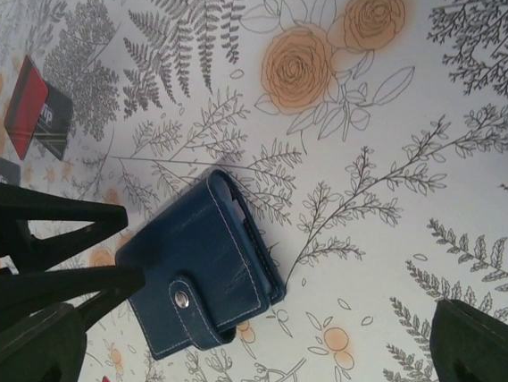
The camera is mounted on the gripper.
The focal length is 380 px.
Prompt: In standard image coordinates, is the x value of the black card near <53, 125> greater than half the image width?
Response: No

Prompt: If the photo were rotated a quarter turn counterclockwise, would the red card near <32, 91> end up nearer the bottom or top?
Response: Bottom

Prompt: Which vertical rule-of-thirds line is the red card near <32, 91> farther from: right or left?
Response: Right

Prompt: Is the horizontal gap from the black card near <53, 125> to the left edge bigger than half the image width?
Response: No

